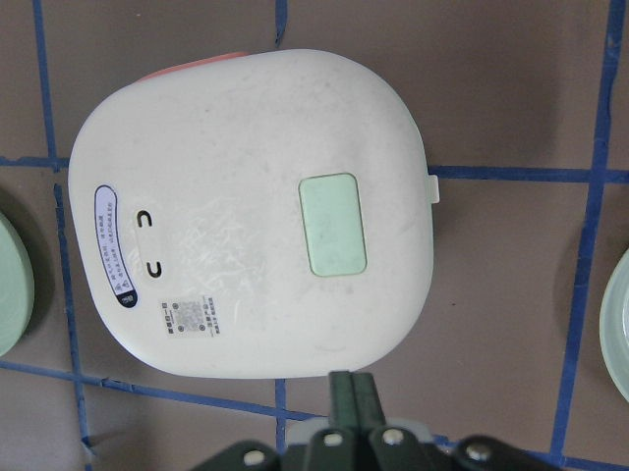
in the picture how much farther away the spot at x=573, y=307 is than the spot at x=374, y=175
Roughly 16.2 cm farther from the camera.

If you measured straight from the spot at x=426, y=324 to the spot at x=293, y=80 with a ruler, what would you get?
About 26.3 cm, straight-line.

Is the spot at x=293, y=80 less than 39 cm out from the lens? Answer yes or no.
Yes.

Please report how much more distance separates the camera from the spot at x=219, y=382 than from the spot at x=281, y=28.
Roughly 8.8 cm.

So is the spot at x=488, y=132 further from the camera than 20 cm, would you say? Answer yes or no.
Yes.

